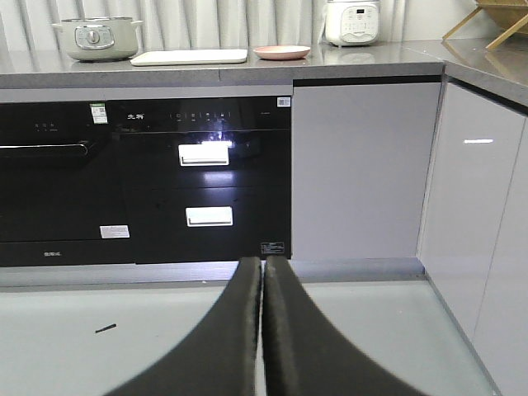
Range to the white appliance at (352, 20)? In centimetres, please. 158.1 centimetres from the camera.
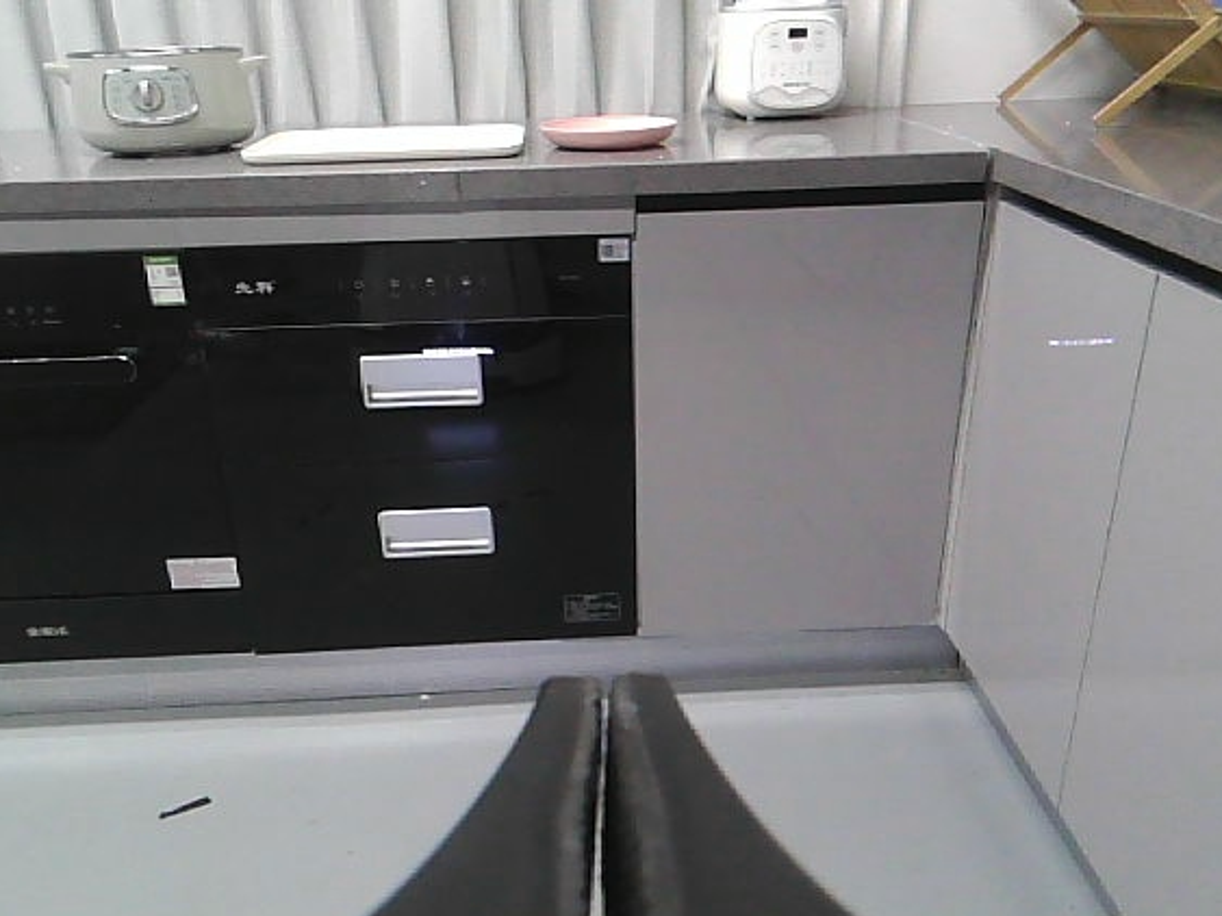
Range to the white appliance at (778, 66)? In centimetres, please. 172.1 centimetres from the camera.
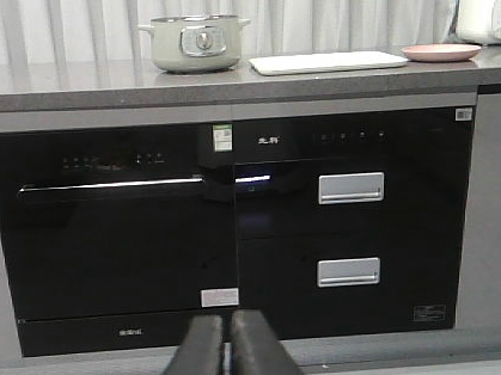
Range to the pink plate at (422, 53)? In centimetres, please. 152.0 centimetres from the camera.
